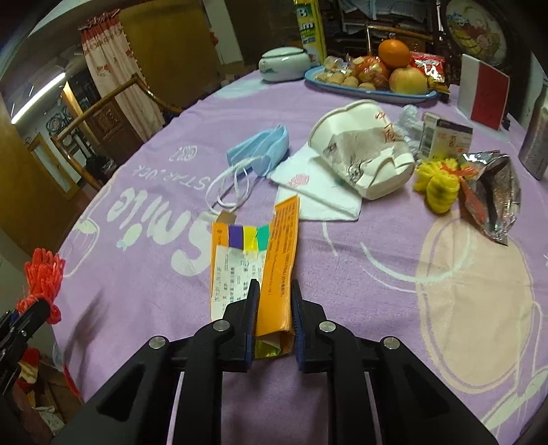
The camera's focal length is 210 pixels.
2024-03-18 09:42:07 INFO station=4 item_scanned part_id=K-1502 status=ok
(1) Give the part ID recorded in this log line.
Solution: K-1502
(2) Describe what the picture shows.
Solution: A black robotic gripper is at a flattened orange and white carton on a purple-covered table, with a face mask, crumpled packaging and a plate of fruit further back.
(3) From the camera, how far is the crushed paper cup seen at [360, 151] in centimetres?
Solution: Roughly 16.9 cm from the viewpoint.
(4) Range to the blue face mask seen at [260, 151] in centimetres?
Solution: Around 20.2 cm.
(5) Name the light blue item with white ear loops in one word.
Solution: Mask
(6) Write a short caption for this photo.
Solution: A black gripper reaches over a cluttered table with a purple tablecloth.
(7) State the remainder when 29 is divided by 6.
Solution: The remainder is 5
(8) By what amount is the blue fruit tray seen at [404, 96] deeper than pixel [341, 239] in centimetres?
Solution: Around 10.6 cm deeper.
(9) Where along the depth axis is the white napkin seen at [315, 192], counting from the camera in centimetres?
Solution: Its depth is about 18.2 cm.
